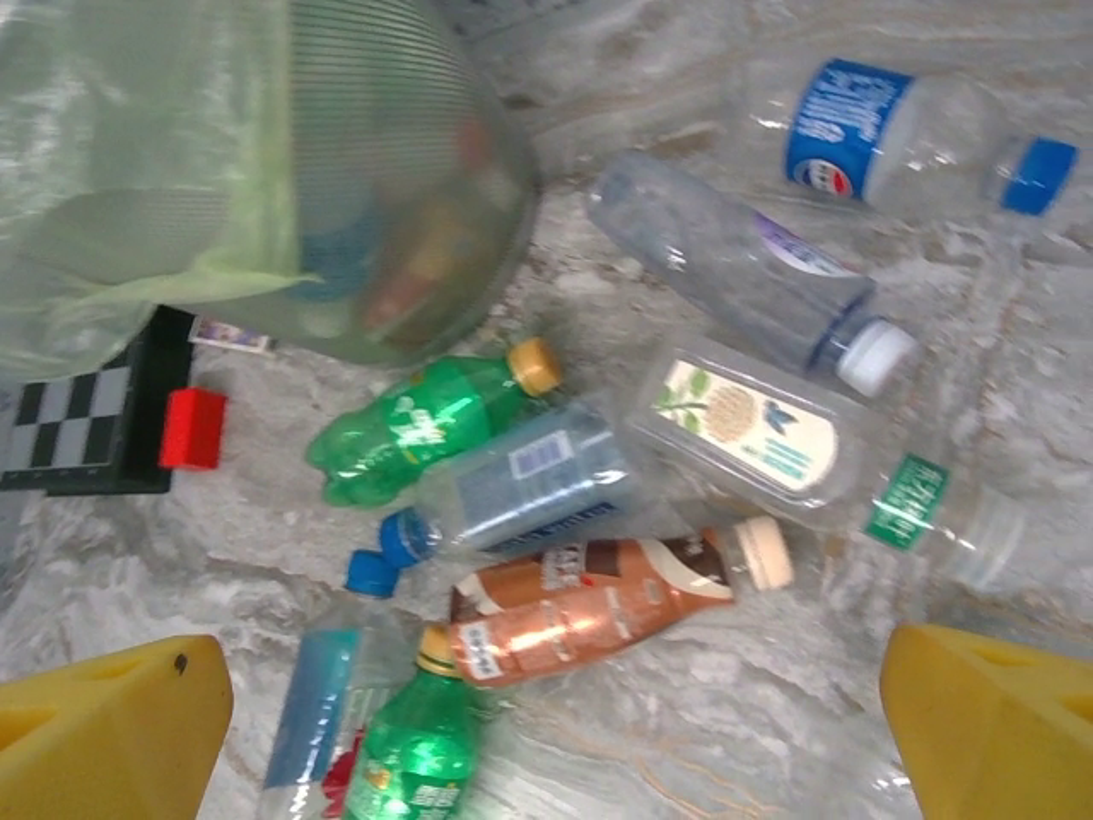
Compare the true physical dimensions of the yellow cap at x=533, y=363 and the small red block at x=195, y=410. Which is smaller?
the yellow cap

Answer farther or closer: relative to the camera, which way must the small red block at x=195, y=410 move to reach the cream label at x=772, y=436?
closer

Is the cream label at x=772, y=436 narrow enough for the fingers, given they open to 1 cm? True or false?
false

What 3D move in camera directions (left/right, up/down, forward/back) takes the cream label at x=772, y=436 to the position of the yellow cap at x=533, y=363? In centimeters, please. No need to be exact.
left 10 cm, up 4 cm and forward 8 cm

